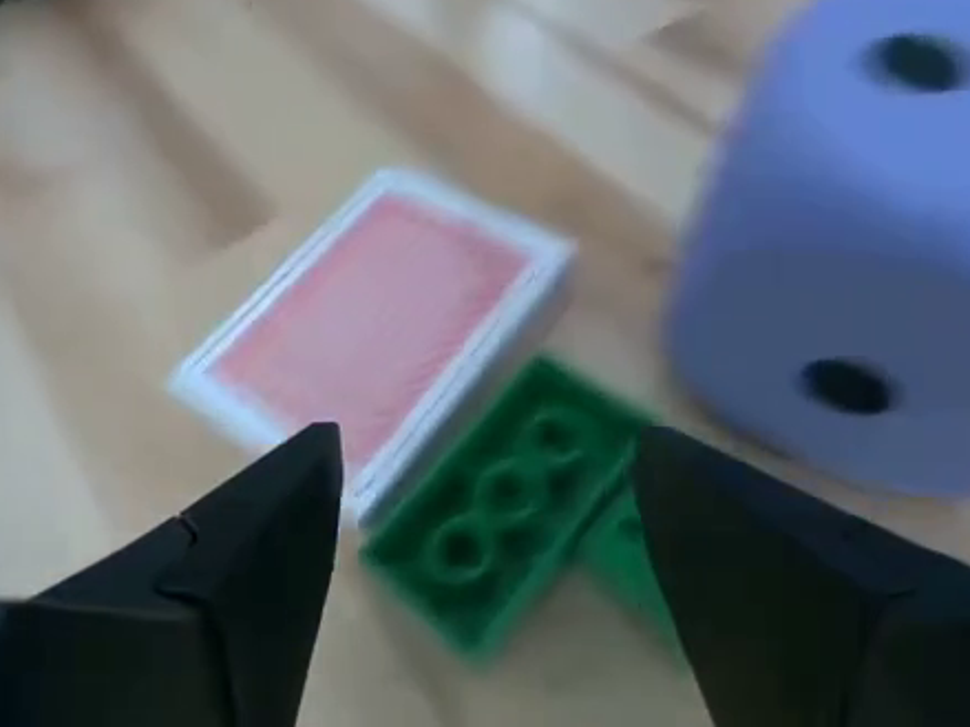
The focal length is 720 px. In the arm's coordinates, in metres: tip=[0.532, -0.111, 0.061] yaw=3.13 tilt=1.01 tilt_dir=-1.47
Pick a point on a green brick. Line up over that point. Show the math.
Green brick: pixel (509, 511)
Spot straight below the gripper: (524, 568)
Error right in the image: about -0.002 m
Error up in the image: about 0.012 m
Image right, in the arm's axes = (cos(yaw), sin(yaw)) = (cos(3.13), sin(3.13)) = (-1.000, 0.012)
Image up, in the arm's axes = (-sin(yaw), cos(yaw)) = (-0.012, -1.000)
Move = error right * image right + error up * image up = -0.002 * (-1.000, 0.012) + 0.012 * (-0.012, -1.000) = (0.002, -0.012) m
New position = tip + move = (0.532, -0.111) + (0.002, -0.012) = (0.534, -0.123) m
Distance to move = sqrt(0.002^2 + (-0.012)^2) = 0.012 m
Lined up to begin with (within 0.02 m)? 0.012 < 0.02, so yes
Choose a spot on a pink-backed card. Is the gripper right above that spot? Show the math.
Pink-backed card: pixel (383, 330)
Spot straight below the gripper: (524, 568)
Error right in the image: about -0.032 m
Error up in the image: about 0.062 m
Image right, in the arm's axes = (cos(yaw), sin(yaw)) = (cos(3.13), sin(3.13)) = (-1.000, 0.012)
Image up, in the arm's axes = (-sin(yaw), cos(yaw)) = (-0.012, -1.000)
Move = error right * image right + error up * image up = -0.032 * (-1.000, 0.012) + 0.062 * (-0.012, -1.000) = (0.031, -0.062) m
New position = tip + move = (0.532, -0.111) + (0.031, -0.062) = (0.563, -0.173) m
Distance to move = sqrt(0.031^2 + (-0.062)^2) = 0.069 m
Lined up (within 0.02 m)? 0.069 >= 0.02, so no
